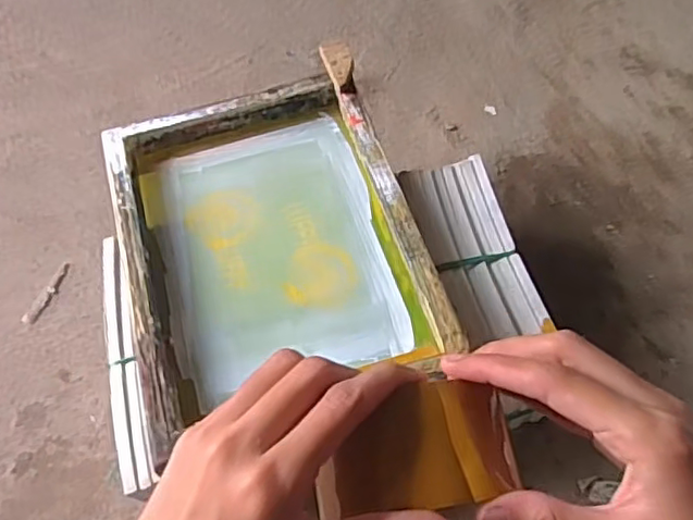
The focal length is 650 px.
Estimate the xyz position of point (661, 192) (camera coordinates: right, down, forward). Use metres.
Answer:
(0.423, -0.091, 0.877)

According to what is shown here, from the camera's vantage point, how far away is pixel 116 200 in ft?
2.250

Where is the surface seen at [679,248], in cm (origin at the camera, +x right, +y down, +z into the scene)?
(42.4, -1.5, 83.2)

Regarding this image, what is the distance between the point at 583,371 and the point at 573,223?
65.7 cm

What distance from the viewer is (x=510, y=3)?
1.080 m

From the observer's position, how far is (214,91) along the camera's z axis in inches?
38.79

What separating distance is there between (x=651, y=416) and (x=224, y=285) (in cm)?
49.5

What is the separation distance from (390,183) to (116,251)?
29.1 cm

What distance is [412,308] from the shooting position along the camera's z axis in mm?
647

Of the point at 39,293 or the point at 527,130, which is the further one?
the point at 527,130

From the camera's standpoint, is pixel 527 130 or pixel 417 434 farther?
pixel 527 130

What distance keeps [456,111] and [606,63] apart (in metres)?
0.251

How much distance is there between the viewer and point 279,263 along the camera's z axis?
0.680m

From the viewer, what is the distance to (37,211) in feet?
2.893

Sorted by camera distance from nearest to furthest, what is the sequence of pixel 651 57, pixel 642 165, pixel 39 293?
pixel 39 293, pixel 642 165, pixel 651 57

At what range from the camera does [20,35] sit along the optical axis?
3.435ft

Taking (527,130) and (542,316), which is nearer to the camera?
(542,316)

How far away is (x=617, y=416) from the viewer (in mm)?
234

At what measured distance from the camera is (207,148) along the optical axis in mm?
765

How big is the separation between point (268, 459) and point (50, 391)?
0.631 metres

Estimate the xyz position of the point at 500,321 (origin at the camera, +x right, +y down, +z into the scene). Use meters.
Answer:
(0.153, 0.061, 0.648)

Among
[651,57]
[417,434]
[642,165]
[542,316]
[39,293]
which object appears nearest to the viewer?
[417,434]

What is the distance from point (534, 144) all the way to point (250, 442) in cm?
79.4
